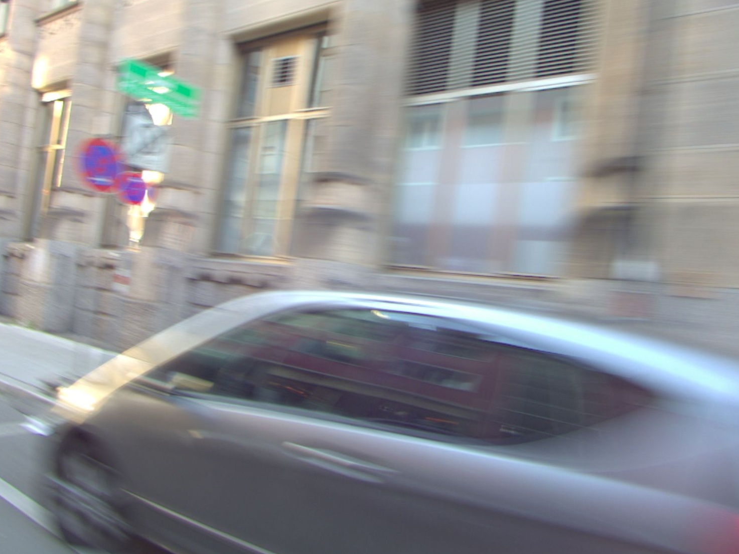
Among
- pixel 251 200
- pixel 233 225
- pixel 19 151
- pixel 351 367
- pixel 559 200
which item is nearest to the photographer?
pixel 351 367

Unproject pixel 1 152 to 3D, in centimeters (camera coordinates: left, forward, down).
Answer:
(893, 1141, -291)

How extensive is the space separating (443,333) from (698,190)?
3536mm

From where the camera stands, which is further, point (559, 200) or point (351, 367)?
point (559, 200)

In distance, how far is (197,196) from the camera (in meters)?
8.17

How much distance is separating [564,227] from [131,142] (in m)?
5.10

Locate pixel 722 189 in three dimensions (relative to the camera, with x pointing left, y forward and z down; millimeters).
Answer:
(-2831, 4288, -673)

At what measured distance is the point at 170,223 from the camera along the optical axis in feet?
25.6

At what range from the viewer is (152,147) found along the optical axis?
6021 mm

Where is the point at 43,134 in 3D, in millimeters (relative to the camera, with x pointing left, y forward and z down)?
(8193, 11915, -3463)

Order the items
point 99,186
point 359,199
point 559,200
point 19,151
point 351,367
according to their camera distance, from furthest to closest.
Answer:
1. point 19,151
2. point 359,199
3. point 559,200
4. point 99,186
5. point 351,367

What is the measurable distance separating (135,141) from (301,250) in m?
2.37

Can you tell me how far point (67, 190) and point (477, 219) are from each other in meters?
8.23

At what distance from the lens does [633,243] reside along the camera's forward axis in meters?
4.69

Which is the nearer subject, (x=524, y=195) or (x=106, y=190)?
(x=106, y=190)

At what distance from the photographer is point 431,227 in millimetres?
6482

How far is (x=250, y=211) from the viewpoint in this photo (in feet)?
26.4

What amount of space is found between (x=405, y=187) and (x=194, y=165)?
3.65 meters

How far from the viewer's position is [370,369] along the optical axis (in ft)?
11.5

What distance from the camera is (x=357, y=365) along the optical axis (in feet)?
11.8

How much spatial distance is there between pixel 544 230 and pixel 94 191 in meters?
4.99

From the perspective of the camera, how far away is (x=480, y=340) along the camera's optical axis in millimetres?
1826

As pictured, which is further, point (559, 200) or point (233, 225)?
point (233, 225)
